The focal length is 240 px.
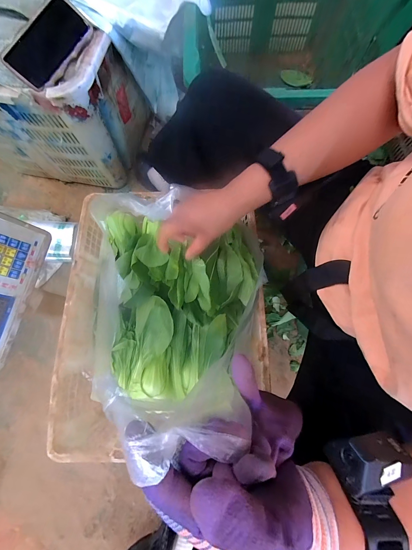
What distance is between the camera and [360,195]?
1.131 ft

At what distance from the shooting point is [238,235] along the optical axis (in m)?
0.440

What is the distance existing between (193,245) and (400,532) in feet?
1.074

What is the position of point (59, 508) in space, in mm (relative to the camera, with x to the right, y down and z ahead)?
(-340, 534, 575)

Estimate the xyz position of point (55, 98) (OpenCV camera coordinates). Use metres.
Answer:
(-0.280, -0.326, 0.427)

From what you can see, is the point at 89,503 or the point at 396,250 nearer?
the point at 396,250

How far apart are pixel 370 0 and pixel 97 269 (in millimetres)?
852

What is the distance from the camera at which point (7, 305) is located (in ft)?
1.253

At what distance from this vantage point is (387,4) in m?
0.510

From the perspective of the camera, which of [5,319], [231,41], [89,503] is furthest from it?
[231,41]

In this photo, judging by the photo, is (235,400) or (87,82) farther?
(87,82)

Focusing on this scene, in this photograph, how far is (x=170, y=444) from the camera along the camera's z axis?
15.4 cm

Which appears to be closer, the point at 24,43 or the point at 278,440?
the point at 278,440

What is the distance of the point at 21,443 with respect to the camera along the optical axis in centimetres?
61.0

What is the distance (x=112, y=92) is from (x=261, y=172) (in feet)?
1.598

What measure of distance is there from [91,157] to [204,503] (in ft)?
2.307

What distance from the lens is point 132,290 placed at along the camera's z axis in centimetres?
39.6

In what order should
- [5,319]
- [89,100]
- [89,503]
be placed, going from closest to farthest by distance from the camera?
[5,319] < [89,100] < [89,503]

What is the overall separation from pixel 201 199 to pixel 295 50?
991mm

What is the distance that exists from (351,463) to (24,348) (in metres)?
0.747

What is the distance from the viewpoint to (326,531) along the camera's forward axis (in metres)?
0.172

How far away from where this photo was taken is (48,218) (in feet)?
2.357

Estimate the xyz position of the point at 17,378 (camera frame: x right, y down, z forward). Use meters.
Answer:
(-0.497, 0.269, 0.635)
